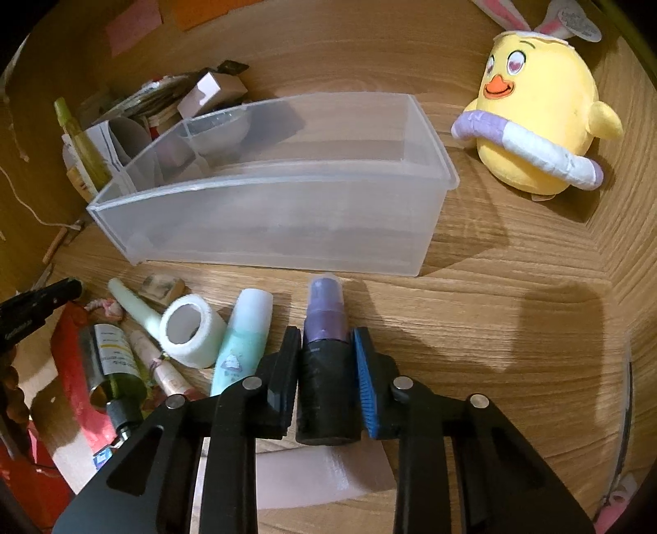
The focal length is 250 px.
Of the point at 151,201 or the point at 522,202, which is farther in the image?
the point at 522,202

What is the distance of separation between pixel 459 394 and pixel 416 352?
35mm

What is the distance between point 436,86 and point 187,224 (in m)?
0.325

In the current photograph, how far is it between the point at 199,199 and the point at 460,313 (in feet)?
0.540

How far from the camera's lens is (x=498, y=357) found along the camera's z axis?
0.375ft

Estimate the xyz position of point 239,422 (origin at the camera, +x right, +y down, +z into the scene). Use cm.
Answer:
(-2.3, 4.1, 5.8)

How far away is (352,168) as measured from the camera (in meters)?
0.241

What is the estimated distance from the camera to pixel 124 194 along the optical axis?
6.74 inches

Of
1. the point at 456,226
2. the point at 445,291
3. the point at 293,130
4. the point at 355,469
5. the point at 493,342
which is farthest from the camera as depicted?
the point at 293,130

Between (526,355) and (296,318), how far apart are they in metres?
0.145

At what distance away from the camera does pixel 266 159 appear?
0.267 meters

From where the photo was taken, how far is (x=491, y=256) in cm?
15.7

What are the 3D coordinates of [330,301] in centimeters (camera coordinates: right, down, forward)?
(0.3, 1.4, 12.3)

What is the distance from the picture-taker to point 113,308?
15.6 cm

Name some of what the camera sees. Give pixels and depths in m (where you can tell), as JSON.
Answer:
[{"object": "pale pink tube", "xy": [320, 477], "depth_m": 0.087}, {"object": "purple cap", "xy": [326, 323], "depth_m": 0.109}, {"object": "clear plastic bin", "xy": [283, 214]}, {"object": "white tape roll", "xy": [190, 331]}, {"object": "green bottle", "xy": [113, 366]}, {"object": "mint tube", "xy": [242, 341], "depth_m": 0.122}]

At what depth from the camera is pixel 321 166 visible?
250mm

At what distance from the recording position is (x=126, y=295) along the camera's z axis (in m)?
0.160

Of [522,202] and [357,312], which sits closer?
[357,312]
